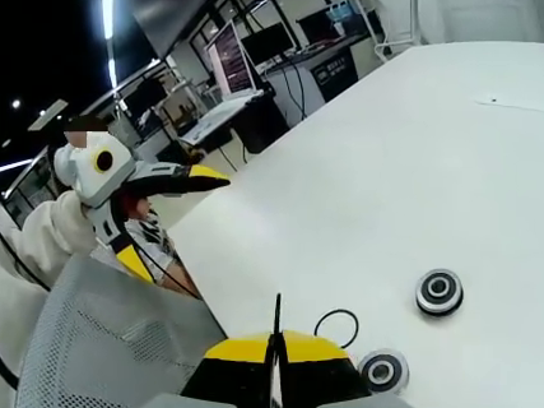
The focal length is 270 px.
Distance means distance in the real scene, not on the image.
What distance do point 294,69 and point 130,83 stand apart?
4.527 metres

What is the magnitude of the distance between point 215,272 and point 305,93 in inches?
82.31

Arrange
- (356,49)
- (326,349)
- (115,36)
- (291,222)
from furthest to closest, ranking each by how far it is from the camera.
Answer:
(115,36) → (356,49) → (291,222) → (326,349)

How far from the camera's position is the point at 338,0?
2.765m

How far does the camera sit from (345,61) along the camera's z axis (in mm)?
2107

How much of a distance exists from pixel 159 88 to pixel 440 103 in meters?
3.817

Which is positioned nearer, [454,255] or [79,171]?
[454,255]

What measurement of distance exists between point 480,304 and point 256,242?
30.6 cm

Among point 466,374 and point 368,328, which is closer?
point 466,374

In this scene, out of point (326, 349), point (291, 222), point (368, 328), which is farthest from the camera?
point (291, 222)

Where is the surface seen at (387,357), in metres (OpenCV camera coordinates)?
(0.088, 0.116, 0.167)

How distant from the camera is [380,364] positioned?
0.542 feet

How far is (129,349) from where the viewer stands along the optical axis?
0.190m

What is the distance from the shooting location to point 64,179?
24.0cm

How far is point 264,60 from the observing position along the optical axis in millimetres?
2503

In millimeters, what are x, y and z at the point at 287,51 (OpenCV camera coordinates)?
(182, -1760, 2766)

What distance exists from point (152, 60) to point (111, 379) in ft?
20.476

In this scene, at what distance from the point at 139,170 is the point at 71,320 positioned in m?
0.198

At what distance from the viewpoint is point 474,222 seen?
0.229 meters

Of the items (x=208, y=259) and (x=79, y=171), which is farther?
(x=208, y=259)

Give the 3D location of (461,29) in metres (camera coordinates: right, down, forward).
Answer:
(0.844, -0.772, 0.783)

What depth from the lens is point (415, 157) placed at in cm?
36.3

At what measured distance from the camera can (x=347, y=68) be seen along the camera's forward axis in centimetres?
213.9
